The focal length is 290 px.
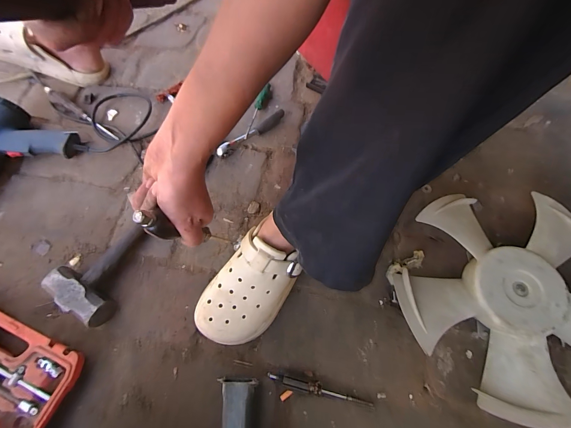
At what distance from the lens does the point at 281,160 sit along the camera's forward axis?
0.551 m

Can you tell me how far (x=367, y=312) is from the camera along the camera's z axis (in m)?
0.441

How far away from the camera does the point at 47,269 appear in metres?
0.496

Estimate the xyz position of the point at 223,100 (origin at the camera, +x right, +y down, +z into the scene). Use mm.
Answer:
(-55, -102, 263)

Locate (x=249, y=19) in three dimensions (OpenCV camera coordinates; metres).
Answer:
(-0.030, -0.165, 0.248)

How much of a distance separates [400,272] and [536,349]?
0.575 feet

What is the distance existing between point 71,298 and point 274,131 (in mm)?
433

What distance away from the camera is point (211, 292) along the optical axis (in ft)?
1.326

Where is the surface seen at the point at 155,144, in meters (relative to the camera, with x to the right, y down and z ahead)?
(-0.123, -0.066, 0.276)

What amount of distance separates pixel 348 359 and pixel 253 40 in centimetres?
41.3

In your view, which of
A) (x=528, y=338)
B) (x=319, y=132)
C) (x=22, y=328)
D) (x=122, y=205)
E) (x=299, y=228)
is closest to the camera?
(x=319, y=132)

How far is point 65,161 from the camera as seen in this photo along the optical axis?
558mm

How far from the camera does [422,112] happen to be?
127mm

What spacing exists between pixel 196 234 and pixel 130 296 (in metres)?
0.250

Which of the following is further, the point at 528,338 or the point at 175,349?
the point at 175,349

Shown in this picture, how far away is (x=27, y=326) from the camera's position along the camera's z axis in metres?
0.435

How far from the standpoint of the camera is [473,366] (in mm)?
398

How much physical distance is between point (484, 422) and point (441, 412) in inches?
2.11

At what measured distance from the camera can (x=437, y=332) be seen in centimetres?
37.1

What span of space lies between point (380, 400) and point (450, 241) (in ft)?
0.861

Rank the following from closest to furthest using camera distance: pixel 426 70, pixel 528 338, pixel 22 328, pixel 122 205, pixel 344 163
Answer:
pixel 426 70 → pixel 344 163 → pixel 528 338 → pixel 22 328 → pixel 122 205

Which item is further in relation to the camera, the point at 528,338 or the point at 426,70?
the point at 528,338

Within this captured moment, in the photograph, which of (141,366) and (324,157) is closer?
(324,157)
